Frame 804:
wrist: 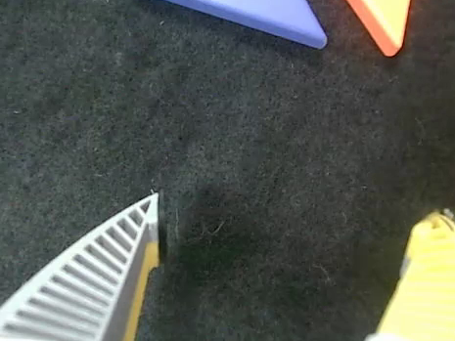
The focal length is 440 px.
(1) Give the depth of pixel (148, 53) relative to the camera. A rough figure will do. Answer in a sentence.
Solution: Pixel (148, 53) appears at a camera distance of 140 mm.
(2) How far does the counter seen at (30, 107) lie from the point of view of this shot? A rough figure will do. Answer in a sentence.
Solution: The distance between the lens and the counter seen at (30, 107) is 137 mm.
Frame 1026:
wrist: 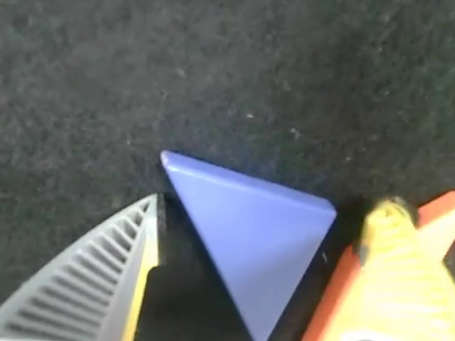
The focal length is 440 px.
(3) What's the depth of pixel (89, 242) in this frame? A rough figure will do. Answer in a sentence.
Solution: Relative to the camera, pixel (89, 242) sits at a depth of 99 mm.
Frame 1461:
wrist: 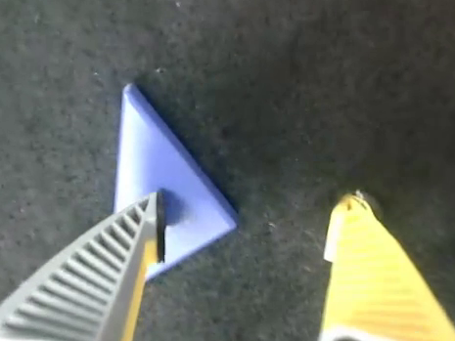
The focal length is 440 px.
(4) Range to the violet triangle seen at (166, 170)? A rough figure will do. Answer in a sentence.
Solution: The camera sees the violet triangle seen at (166, 170) at a depth of 120 mm.
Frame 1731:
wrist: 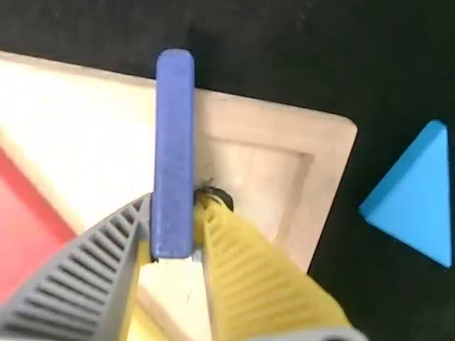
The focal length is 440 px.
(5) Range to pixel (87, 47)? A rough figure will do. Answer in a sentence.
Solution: By my estimate, pixel (87, 47) is 102 mm from the camera.
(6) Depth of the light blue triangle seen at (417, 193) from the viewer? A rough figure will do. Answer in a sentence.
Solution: The distance between the lens and the light blue triangle seen at (417, 193) is 129 mm.
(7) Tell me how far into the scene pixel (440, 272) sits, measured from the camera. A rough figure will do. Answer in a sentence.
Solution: Pixel (440, 272) appears at a camera distance of 144 mm.
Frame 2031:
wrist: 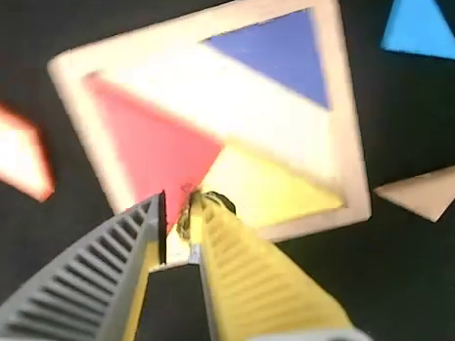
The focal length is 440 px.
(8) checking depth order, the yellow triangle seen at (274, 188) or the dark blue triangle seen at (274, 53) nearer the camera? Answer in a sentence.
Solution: Between the yellow triangle seen at (274, 188) and the dark blue triangle seen at (274, 53), the one closer to the camera is the dark blue triangle.
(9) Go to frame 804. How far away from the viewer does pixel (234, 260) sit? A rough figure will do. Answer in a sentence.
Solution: The depth of pixel (234, 260) is 138 mm.
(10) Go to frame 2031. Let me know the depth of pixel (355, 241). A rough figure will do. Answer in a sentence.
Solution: In camera coordinates, pixel (355, 241) has a depth of 244 mm.
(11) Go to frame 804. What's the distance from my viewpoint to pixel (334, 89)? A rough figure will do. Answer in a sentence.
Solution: From where the picture was taken, pixel (334, 89) is about 143 mm away.
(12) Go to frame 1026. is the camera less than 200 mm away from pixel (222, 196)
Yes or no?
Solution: Yes.
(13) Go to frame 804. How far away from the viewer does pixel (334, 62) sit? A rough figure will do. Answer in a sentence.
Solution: The picture puts pixel (334, 62) at a depth of 143 mm.
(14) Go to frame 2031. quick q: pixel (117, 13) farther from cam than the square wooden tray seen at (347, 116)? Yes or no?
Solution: No.
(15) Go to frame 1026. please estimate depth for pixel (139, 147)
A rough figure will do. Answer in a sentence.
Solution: From where the picture was taken, pixel (139, 147) is about 106 mm away.
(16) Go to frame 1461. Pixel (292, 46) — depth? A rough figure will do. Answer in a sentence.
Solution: The camera depth at pixel (292, 46) is 109 mm.
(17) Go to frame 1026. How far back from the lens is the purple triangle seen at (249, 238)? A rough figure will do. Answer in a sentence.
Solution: The depth of the purple triangle seen at (249, 238) is 112 mm.
